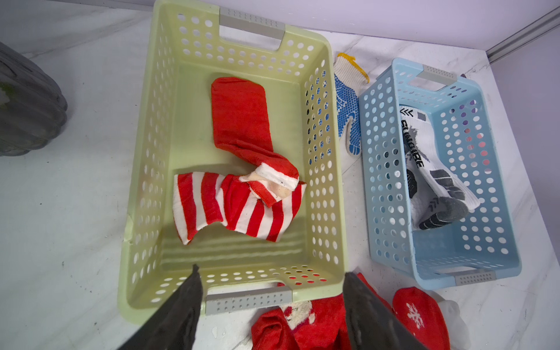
(1) which way to slide the blue basket located at (379, 181) so it lines up with the gripper, left or right in the photo?
Solution: Left.
(2) Which lateral direction should the end effector move to line up with the green basket located at (151, 151)?
Solution: Left.
(3) which direction in depth does the blue basket located at (379, 181) travel to get to the green basket located at (151, 151): farther from the camera or closer to it?
Solution: Closer.
